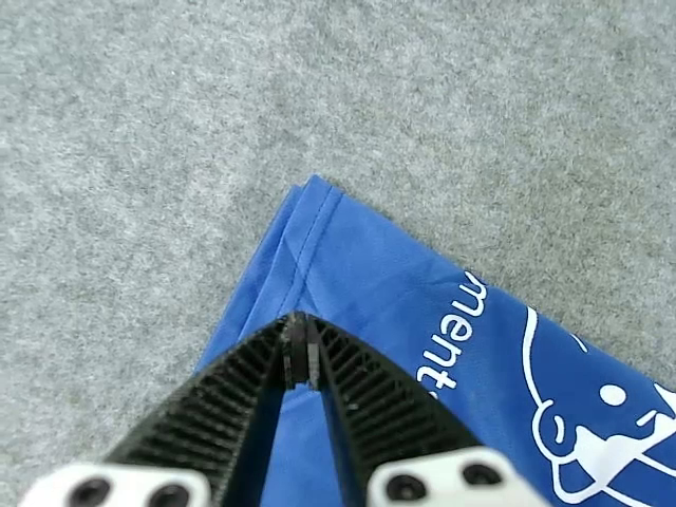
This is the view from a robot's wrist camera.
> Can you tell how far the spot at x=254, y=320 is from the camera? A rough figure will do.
About 21 cm.
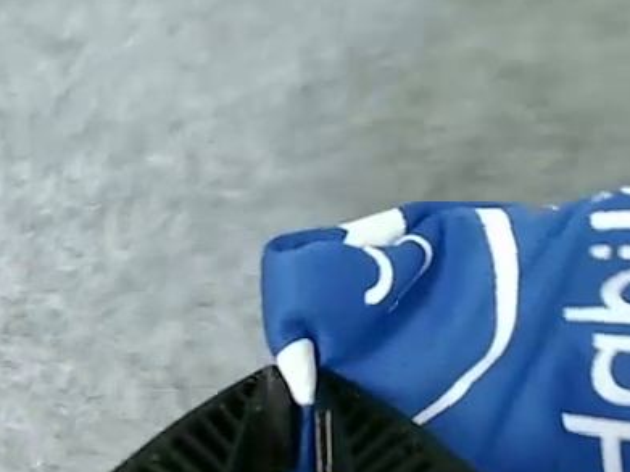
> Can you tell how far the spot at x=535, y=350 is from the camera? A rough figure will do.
About 13 cm.
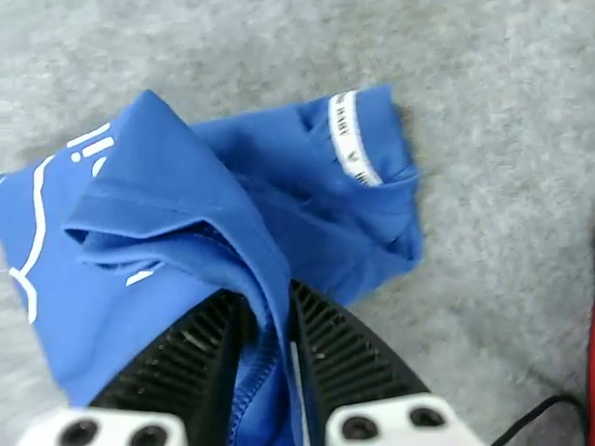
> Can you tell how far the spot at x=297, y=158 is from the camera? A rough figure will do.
About 19 cm.
